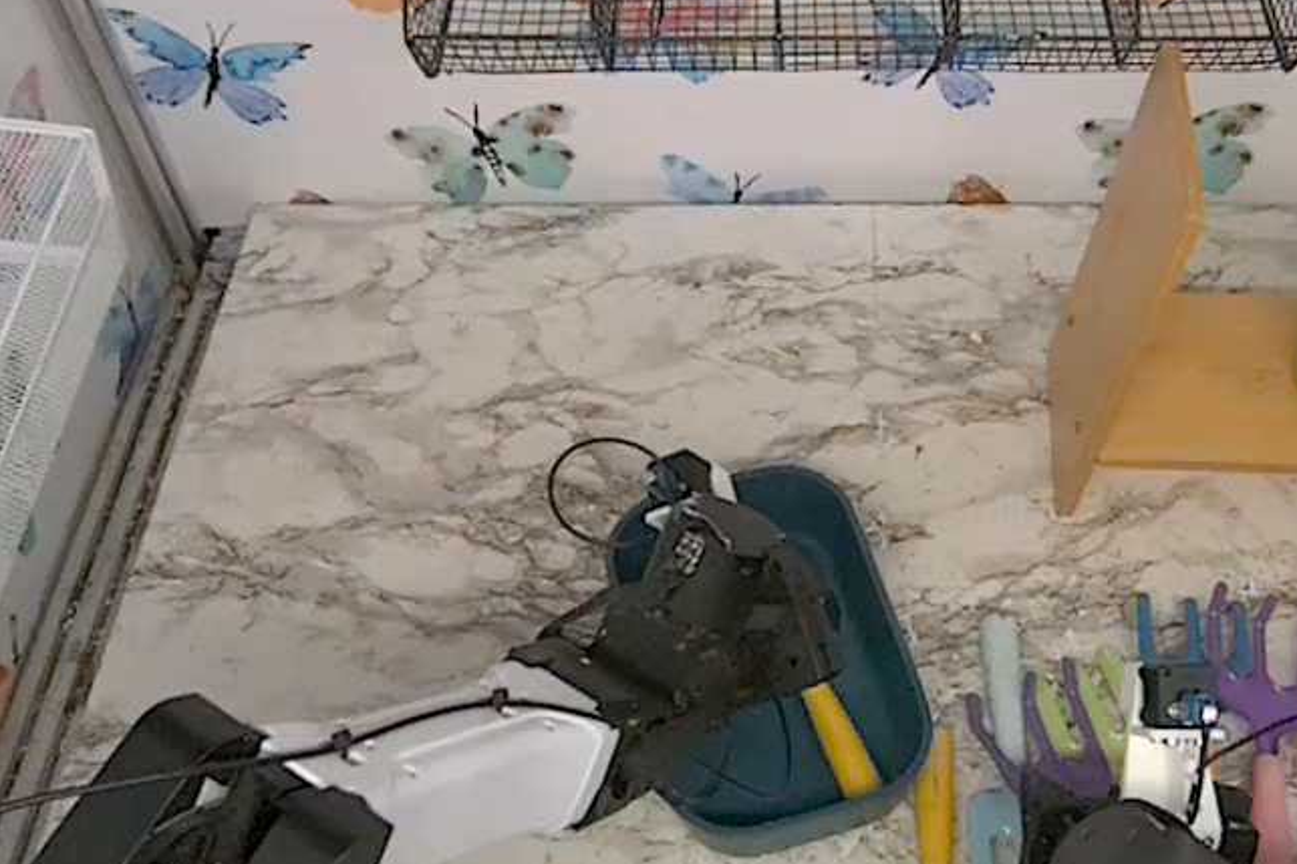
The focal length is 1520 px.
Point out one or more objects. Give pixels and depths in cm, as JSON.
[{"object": "wooden shelf", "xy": [1150, 375], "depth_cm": 104.7}]
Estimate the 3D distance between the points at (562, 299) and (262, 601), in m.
0.322
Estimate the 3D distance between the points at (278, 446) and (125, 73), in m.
0.308
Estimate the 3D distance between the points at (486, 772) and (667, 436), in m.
0.538
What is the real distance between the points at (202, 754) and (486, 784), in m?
0.116
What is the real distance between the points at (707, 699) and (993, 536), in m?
0.350
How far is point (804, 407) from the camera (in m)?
1.124
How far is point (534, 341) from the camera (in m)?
1.166
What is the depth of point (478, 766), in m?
0.575
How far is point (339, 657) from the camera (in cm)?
99.7
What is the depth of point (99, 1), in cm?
109.2
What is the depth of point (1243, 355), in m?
1.051
